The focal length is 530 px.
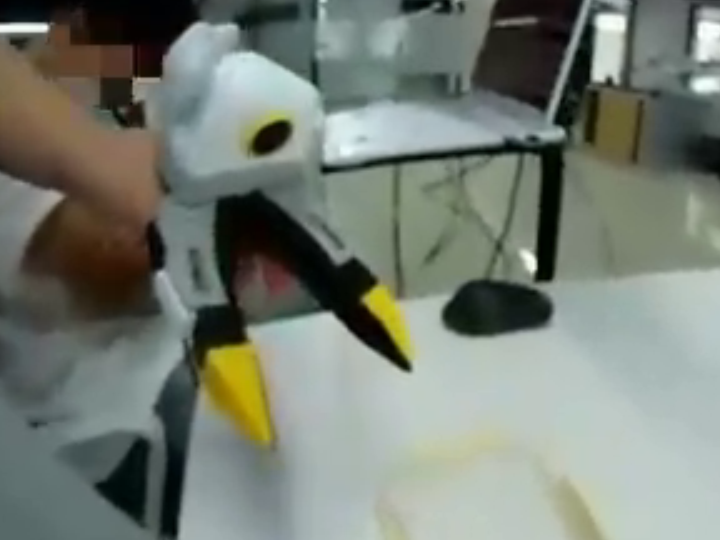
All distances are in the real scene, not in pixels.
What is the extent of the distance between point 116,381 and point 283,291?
413mm

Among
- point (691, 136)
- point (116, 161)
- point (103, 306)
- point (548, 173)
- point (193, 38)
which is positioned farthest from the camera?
point (691, 136)

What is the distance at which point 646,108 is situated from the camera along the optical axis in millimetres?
3997

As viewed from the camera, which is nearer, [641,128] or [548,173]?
[548,173]

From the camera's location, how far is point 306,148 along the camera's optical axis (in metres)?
0.276

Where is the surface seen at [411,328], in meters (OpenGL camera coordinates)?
(0.046, -0.053, -0.477)

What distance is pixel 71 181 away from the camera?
0.291 meters

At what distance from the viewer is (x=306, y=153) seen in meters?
0.279

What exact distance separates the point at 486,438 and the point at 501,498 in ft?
0.179

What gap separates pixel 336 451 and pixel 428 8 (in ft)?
17.422

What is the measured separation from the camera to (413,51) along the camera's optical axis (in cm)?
498.0

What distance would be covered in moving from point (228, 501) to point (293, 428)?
2.99 inches

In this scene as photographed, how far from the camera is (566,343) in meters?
0.429

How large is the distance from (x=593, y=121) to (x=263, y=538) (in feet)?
16.262

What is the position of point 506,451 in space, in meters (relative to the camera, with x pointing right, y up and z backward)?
(0.093, -0.117, -0.320)

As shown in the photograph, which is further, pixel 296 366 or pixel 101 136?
pixel 296 366

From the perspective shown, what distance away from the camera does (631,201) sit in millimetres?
3333

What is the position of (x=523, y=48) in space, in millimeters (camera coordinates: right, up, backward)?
(193, 299, -633)

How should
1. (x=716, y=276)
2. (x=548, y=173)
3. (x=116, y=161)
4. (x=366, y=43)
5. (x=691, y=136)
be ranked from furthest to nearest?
(x=366, y=43) → (x=691, y=136) → (x=548, y=173) → (x=716, y=276) → (x=116, y=161)

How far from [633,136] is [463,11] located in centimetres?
206.4

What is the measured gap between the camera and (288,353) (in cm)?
46.2

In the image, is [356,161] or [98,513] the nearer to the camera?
[98,513]

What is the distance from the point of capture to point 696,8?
4077 millimetres
